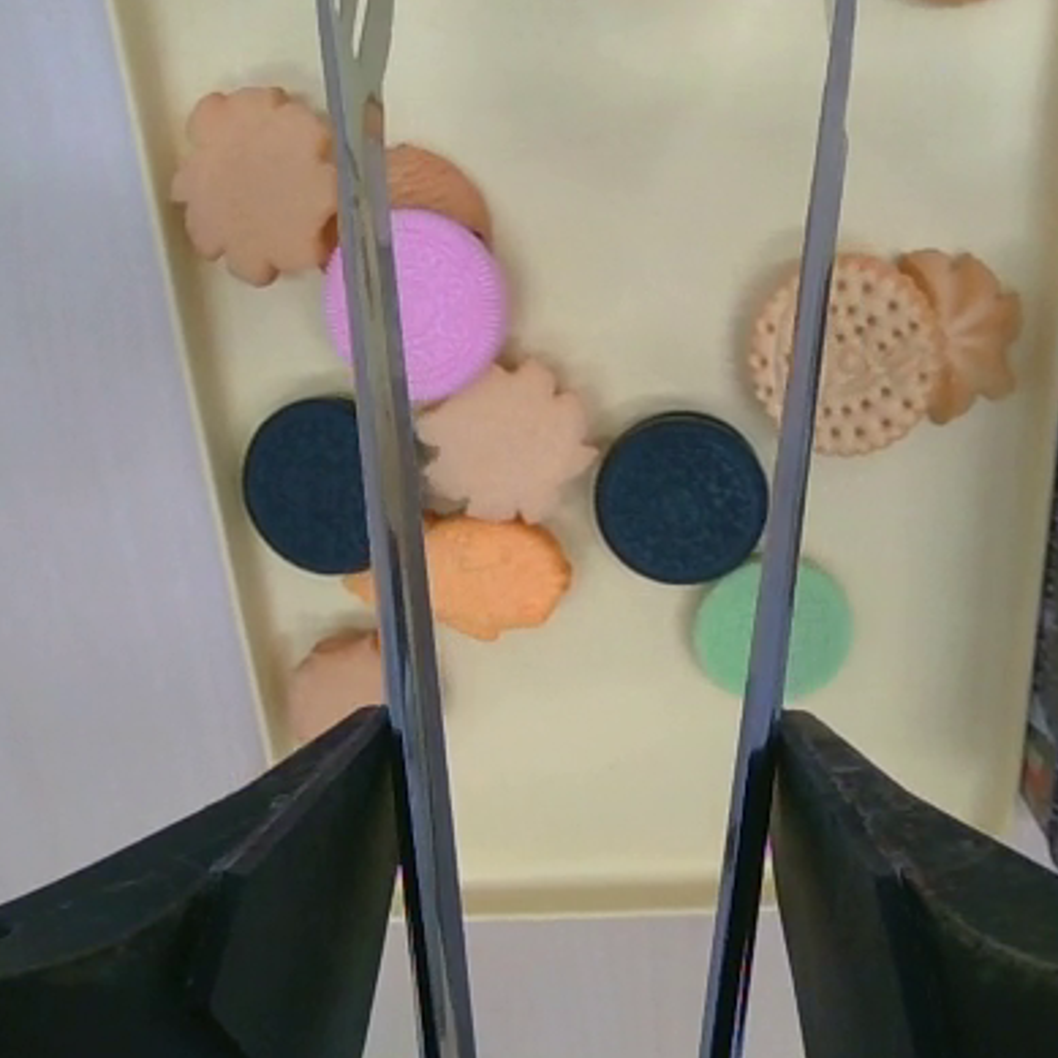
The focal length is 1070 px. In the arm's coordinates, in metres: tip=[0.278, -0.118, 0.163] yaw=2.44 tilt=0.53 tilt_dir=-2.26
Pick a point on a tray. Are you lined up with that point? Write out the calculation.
Tray: pixel (624, 93)
Spot straight below the gripper: (611, 487)
Gap right in the image: about 0.004 m
Gap up in the image: about 0.094 m
Image right, in the arm's axes = (cos(yaw), sin(yaw)) = (cos(2.44), sin(2.44)) = (-0.764, 0.645)
Image up, in the arm's axes = (-sin(yaw), cos(yaw)) = (-0.645, -0.764)
Move = gap right * image right + gap up * image up = 0.004 * (-0.764, 0.645) + 0.094 * (-0.645, -0.764) = (-0.064, -0.069) m
Goal = tip + move = (0.278, -0.118) + (-0.064, -0.069) = (0.214, -0.187) m
Distance to move = sqrt((-0.064)^2 + (-0.069)^2) = 0.094 m
Lined up (within 0.02 m)? 0.094 >= 0.02, so no
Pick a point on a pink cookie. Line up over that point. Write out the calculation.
Pink cookie: pixel (447, 276)
Spot straight below the gripper: (611, 487)
Gap right in the image: about -0.038 m
Gap up in the image: about 0.054 m
Image right, in the arm's axes = (cos(yaw), sin(yaw)) = (cos(2.44), sin(2.44)) = (-0.764, 0.645)
Image up, in the arm's axes = (-sin(yaw), cos(yaw)) = (-0.645, -0.764)
Move = gap right * image right + gap up * image up = -0.038 * (-0.764, 0.645) + 0.054 * (-0.645, -0.764) = (-0.006, -0.066) m
Goal = tip + move = (0.278, -0.118) + (-0.006, -0.066) = (0.272, -0.184) m
Distance to move = sqrt((-0.006)^2 + (-0.066)^2) = 0.066 m
Lined up to begin with (within 0.02 m)? 0.066 >= 0.02, so no
